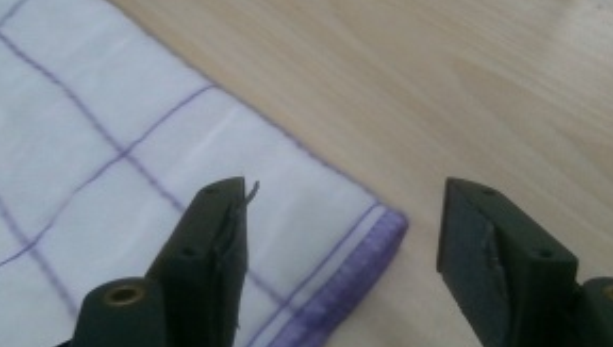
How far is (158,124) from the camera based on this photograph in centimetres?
18.4

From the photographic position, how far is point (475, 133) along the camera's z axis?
0.571 ft

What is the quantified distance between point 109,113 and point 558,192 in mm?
173

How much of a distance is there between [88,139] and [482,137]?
15.2 cm

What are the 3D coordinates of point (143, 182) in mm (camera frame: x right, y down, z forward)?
(-61, 3, 172)

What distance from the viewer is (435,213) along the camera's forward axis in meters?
0.159

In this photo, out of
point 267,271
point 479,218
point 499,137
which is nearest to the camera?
point 479,218

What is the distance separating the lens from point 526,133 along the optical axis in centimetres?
17.3

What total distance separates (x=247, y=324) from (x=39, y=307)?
7.1cm

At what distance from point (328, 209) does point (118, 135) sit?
0.295 ft

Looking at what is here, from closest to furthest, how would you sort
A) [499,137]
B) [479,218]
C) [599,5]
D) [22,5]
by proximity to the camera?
1. [479,218]
2. [499,137]
3. [599,5]
4. [22,5]

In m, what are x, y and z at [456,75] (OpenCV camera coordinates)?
(0.060, -0.039, 0.188)

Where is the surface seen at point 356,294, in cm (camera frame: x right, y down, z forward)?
(1.6, 3.8, 14.6)

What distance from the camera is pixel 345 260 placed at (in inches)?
5.84

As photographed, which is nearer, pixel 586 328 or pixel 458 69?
pixel 586 328

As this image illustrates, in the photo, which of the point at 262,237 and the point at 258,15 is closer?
the point at 262,237

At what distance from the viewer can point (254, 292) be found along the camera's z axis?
0.149m

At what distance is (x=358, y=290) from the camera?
0.480ft

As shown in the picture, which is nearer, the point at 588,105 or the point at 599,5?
the point at 588,105

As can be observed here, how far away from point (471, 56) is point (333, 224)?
95 mm

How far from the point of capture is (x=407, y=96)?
0.184m

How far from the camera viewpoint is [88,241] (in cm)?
16.2

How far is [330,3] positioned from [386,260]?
0.402ft
